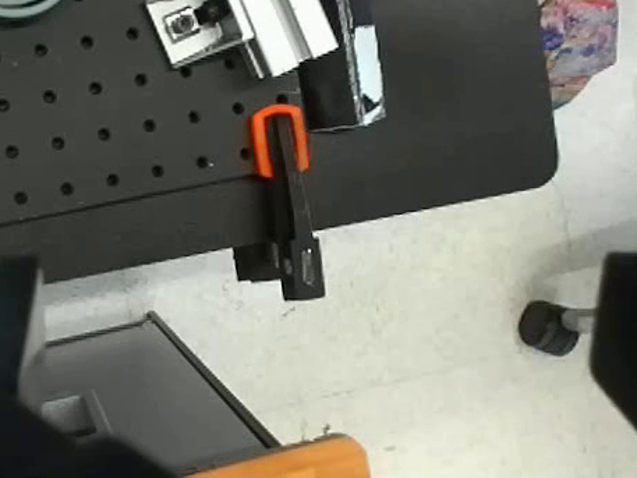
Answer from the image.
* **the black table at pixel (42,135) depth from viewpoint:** 53 cm
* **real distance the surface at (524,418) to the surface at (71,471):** 138 cm
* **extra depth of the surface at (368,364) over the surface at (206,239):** 78 cm
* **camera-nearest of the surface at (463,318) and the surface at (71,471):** the surface at (71,471)
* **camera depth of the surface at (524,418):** 143 cm
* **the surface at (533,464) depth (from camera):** 144 cm
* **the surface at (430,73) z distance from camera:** 61 cm
